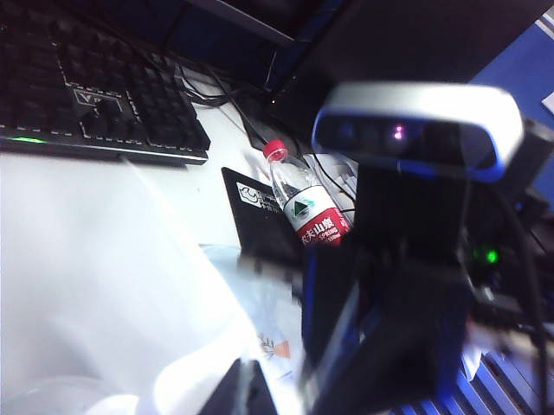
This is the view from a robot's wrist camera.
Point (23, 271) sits 0.25 m from the camera.
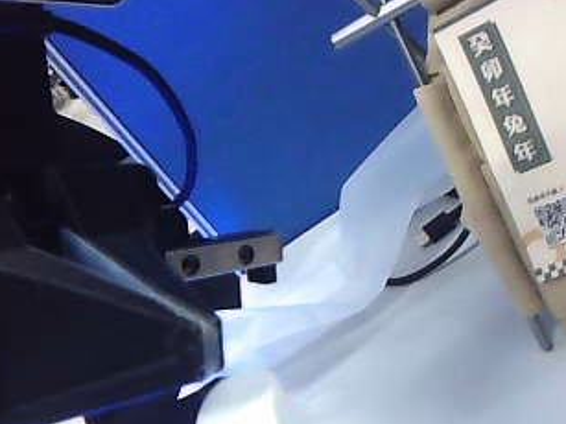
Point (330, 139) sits 0.56 m from the camera.
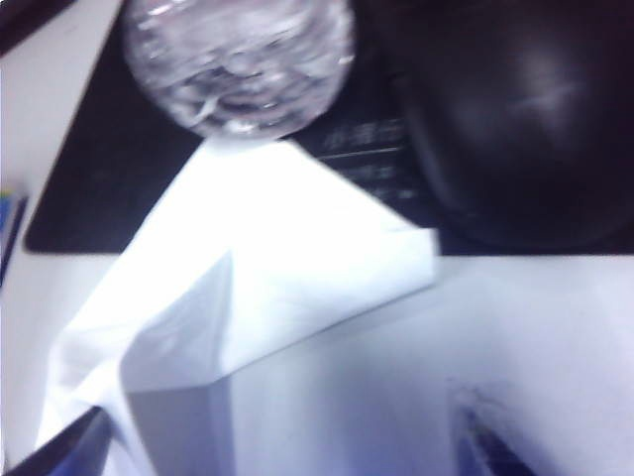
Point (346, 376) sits 0.12 m from the camera.
